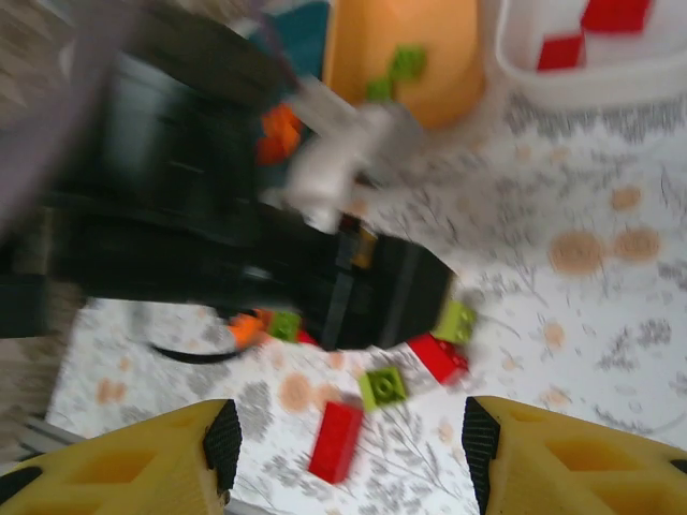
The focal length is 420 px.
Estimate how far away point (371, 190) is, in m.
0.457
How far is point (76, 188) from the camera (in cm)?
13.9
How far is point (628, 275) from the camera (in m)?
0.306
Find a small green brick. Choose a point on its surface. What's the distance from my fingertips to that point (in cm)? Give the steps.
Where the fingertips would meet: pixel (352, 416), depth ≈ 9.3 cm
Small green brick: pixel (382, 388), depth ≈ 36.3 cm
Ahead = object depth − fingertip depth = 36.3 − 9.3 = 27.0 cm
Right of the fingertips ≈ 3.0 cm
Down from the fingertips ≈ 7.9 cm
Distance = √(ahead² + right² + down²) = √(27.0² + 3.0² + 7.9²) = 28.3 cm
